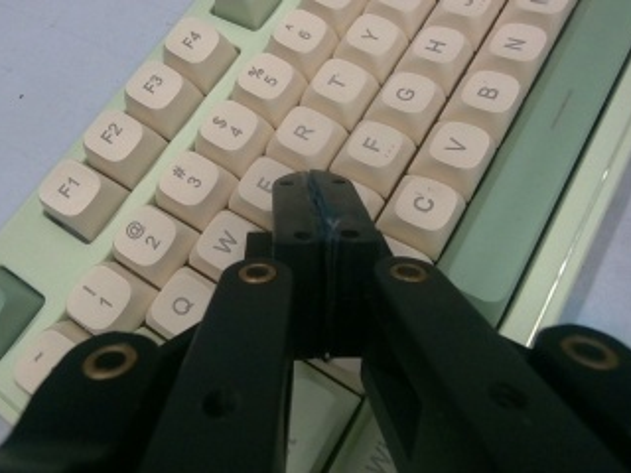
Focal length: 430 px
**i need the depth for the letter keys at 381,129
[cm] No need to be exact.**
12 centimetres.

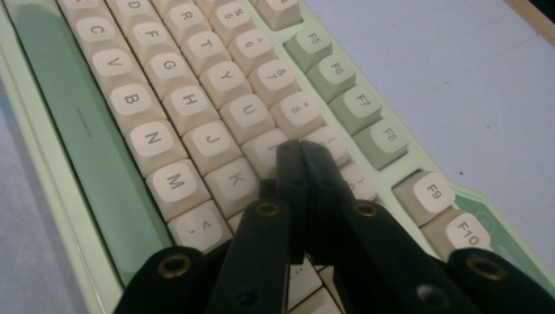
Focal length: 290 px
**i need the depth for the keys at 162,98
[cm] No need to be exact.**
11 centimetres.

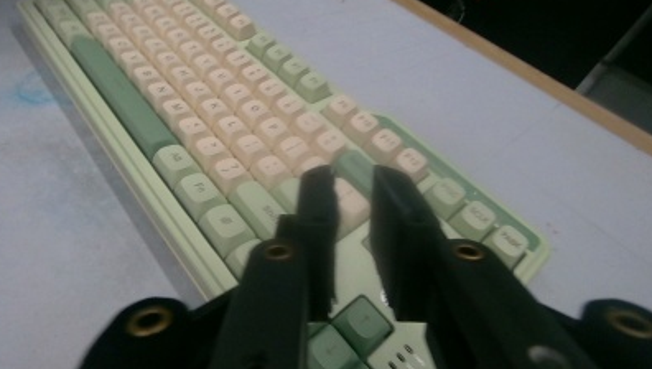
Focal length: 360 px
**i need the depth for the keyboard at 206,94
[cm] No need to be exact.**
22 centimetres.

